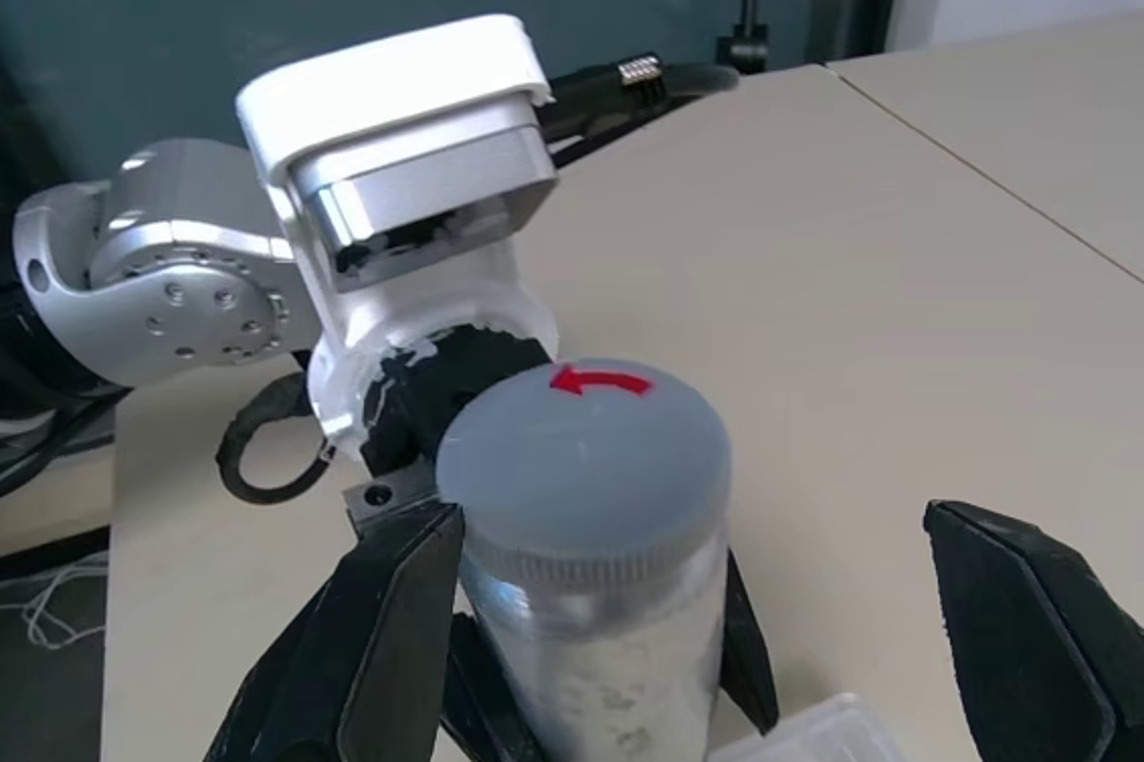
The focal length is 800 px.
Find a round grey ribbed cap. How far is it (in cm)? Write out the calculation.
Pixel: (587, 469)
Edges: (437, 472), (730, 472)
Size in pixels = 730 − 437 = 293 px
True size ≈ 4.6 cm
Depth = focal length × true size ÷ size in pixels = 800 × 4.6 ÷ 293 = 12.6 cm
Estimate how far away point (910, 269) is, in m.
0.508
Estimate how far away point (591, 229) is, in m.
0.554
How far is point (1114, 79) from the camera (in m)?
0.750
